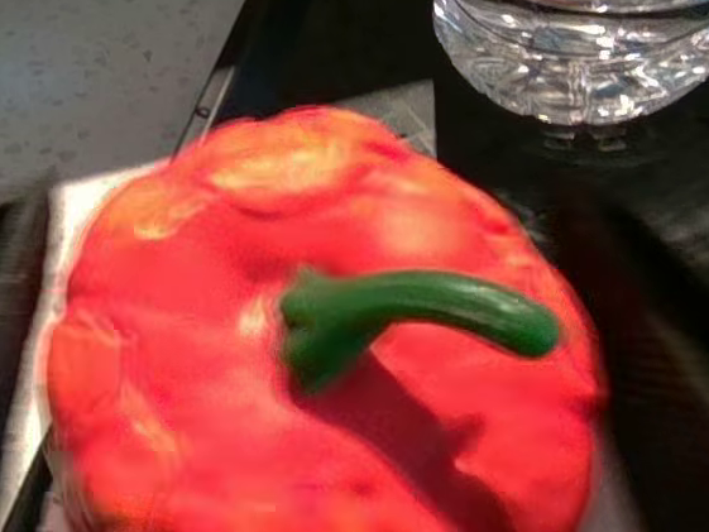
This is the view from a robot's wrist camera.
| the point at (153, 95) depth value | 212 millimeters |
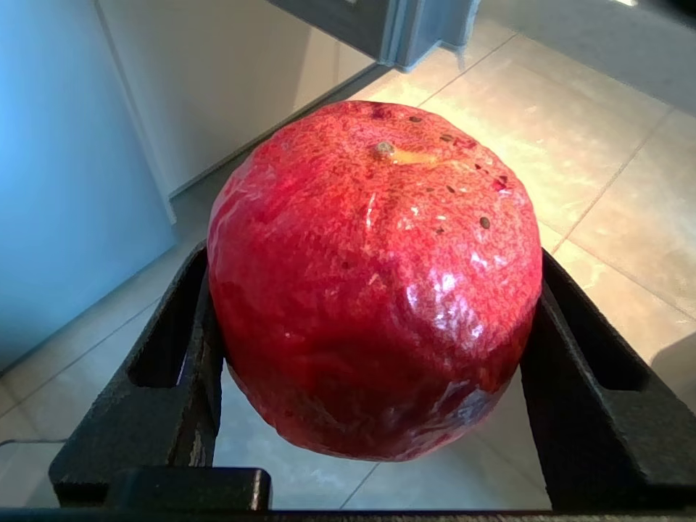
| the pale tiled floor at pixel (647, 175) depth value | 1399 millimeters |
